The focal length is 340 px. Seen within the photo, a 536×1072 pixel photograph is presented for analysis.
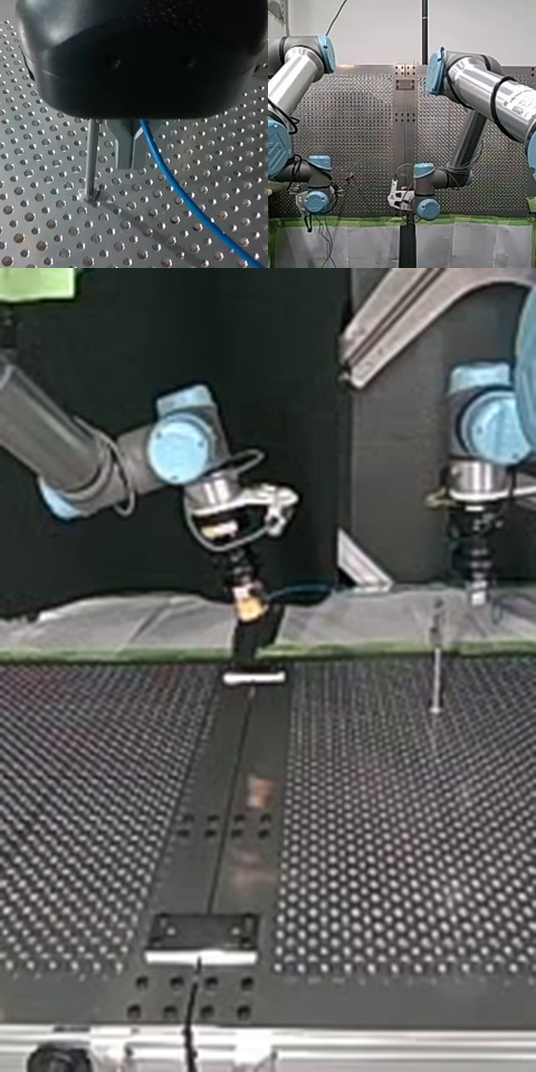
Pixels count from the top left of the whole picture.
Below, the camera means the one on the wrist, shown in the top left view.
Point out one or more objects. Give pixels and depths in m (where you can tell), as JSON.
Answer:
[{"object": "blue cable", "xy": [187, 200]}, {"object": "upright post", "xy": [89, 160], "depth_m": 0.263}]

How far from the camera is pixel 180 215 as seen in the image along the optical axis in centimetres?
30.5

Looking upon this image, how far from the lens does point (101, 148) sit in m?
0.34

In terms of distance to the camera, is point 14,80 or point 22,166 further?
point 14,80

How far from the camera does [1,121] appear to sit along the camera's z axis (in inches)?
13.57

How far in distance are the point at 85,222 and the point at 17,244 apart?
2.30 inches

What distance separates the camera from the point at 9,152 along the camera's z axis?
1.054 ft

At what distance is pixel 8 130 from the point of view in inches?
13.42

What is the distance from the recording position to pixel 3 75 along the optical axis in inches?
15.23

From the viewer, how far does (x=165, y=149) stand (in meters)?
0.35

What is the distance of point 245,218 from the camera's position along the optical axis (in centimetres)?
31.3

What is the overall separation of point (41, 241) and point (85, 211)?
4.5cm

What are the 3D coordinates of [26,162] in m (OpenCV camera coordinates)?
(-0.104, 0.027, 0.320)

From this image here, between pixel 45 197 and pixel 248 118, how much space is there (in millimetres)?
241

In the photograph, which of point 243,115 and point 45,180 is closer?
point 45,180

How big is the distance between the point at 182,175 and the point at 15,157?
6.41 inches

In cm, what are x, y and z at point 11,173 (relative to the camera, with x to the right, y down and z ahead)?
(-11.4, 3.7, 30.7)

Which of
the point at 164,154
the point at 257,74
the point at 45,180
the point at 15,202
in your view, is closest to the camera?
the point at 15,202
